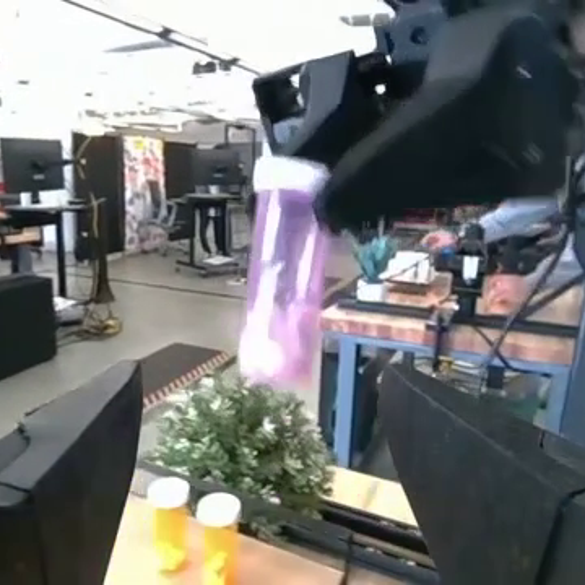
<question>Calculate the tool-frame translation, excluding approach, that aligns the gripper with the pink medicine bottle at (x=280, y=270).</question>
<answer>0.001 metres right, then 0.024 metres up</answer>
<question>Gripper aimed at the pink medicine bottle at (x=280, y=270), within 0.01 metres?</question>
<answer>no</answer>
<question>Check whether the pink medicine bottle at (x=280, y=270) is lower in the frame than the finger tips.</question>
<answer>no</answer>
